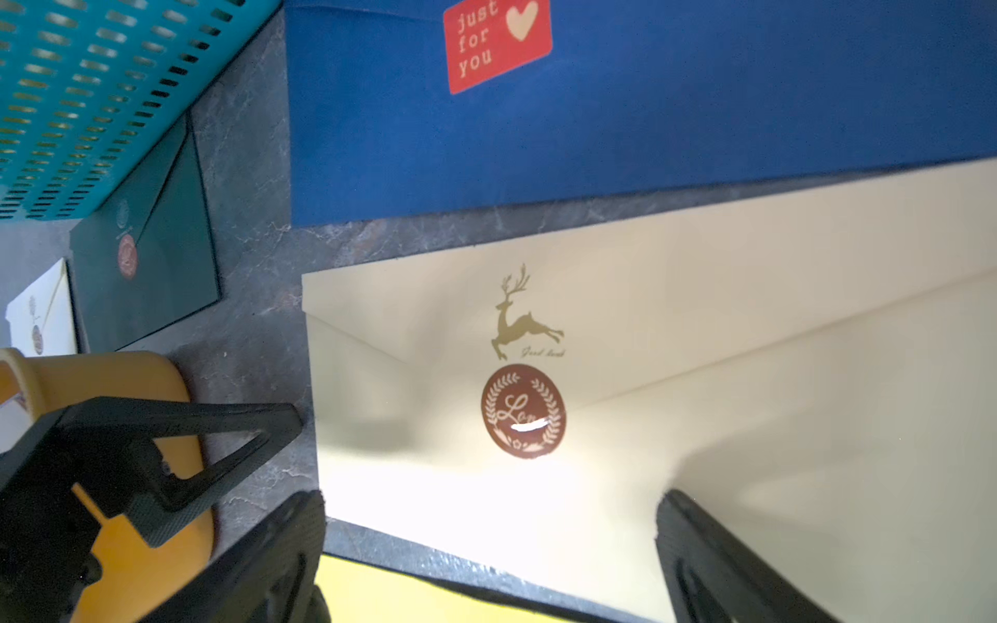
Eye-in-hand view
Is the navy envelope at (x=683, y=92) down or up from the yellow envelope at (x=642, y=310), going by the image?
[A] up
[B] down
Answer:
A
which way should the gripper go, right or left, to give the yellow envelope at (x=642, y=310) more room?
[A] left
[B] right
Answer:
A
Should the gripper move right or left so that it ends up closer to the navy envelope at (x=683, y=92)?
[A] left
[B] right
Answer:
B
